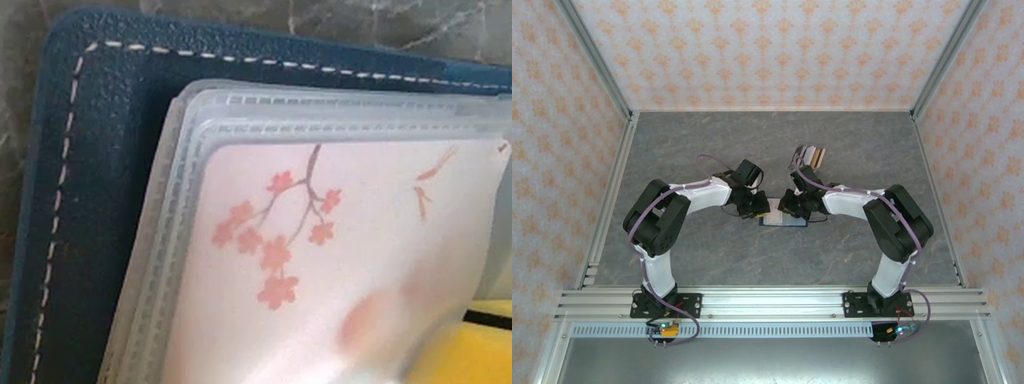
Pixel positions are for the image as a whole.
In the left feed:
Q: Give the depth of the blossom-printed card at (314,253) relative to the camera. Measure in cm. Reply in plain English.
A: Seen from the camera, the blossom-printed card at (314,253) lies at a depth of 9.1 cm.
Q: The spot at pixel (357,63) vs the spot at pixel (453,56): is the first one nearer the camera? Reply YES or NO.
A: YES
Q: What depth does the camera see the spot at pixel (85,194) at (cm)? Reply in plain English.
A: Measured from the camera, the spot at pixel (85,194) is 7.2 cm away.
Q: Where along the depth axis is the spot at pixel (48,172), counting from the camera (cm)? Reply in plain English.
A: The spot at pixel (48,172) sits 6.9 cm from the camera.
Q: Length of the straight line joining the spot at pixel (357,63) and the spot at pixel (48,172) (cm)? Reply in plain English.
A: The distance from the spot at pixel (357,63) to the spot at pixel (48,172) is 4.3 cm.
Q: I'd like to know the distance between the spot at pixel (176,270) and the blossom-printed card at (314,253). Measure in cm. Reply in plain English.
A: Measured in 3D, the distance from the spot at pixel (176,270) to the blossom-printed card at (314,253) is 2.1 cm.
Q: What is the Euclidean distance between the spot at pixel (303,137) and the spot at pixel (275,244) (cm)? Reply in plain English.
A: The straight-line distance between the spot at pixel (303,137) and the spot at pixel (275,244) is 1.4 cm.
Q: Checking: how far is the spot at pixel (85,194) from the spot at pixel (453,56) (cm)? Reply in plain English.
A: The estimated distance from the spot at pixel (453,56) to the spot at pixel (85,194) is 6.6 cm.
